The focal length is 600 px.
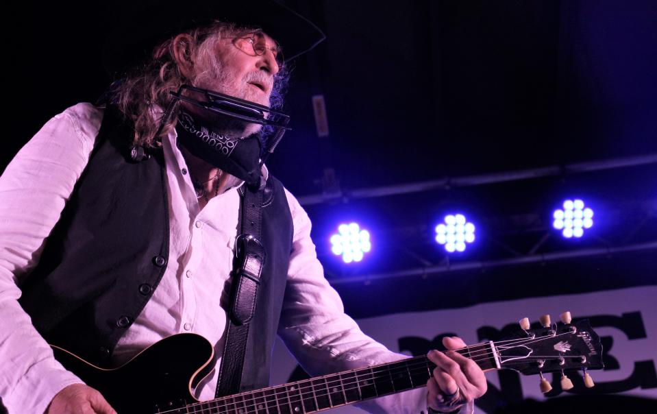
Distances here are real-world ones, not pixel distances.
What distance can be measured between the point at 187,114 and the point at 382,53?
2.48 m

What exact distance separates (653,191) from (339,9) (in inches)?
113

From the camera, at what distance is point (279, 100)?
3471 millimetres

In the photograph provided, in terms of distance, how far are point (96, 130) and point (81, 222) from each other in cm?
38

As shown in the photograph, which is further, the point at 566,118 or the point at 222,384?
the point at 566,118

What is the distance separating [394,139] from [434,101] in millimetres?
470

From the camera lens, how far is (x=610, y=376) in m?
4.74

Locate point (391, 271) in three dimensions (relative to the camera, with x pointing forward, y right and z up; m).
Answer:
(5.13, 0.54, -0.55)

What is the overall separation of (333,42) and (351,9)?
29cm

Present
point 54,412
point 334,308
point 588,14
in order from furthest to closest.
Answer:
point 588,14
point 334,308
point 54,412

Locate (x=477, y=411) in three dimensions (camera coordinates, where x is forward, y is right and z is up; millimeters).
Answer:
(4727, 1167, -1605)

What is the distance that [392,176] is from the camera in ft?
17.2

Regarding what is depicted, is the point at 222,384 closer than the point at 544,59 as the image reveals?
Yes

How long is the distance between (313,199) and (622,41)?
2.71 m

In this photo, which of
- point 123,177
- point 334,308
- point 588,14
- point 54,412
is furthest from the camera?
point 588,14

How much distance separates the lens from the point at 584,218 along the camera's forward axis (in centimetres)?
487

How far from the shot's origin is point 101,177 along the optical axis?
6.95 feet

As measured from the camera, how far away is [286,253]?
2645 millimetres

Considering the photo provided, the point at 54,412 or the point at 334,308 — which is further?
the point at 334,308

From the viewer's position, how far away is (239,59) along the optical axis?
2654 millimetres

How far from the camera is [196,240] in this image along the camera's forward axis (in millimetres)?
2209

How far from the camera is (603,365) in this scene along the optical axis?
2211 mm

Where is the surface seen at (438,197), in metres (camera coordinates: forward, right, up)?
(4.98, 0.91, 0.08)
